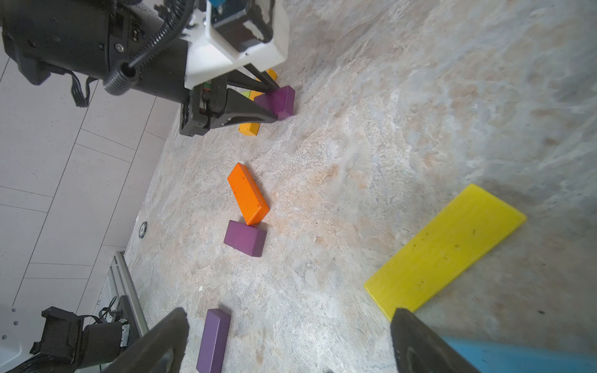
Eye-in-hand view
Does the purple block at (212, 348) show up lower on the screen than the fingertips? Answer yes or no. Yes.
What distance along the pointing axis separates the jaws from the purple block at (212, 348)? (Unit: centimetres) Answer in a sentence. Ignoring sideways offset, the purple block at (212, 348) is ahead of the fingertips along the gripper's pointing direction by 7.6 cm.
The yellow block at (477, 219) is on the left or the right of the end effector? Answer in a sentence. With respect to the fingers, the yellow block at (477, 219) is located on the right.
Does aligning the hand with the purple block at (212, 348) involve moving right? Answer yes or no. No
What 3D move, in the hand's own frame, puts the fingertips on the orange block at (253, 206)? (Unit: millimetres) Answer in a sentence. Using the gripper's own axes, the move from the fingertips to the orange block at (253, 206) is 44 mm to the left, 33 mm down and 156 mm forward.
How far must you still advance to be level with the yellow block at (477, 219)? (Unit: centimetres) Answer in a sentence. The forward distance from the fingertips along the gripper's axis to the yellow block at (477, 219) is 4.0 cm.
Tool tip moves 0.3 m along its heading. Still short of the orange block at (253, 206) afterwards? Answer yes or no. No
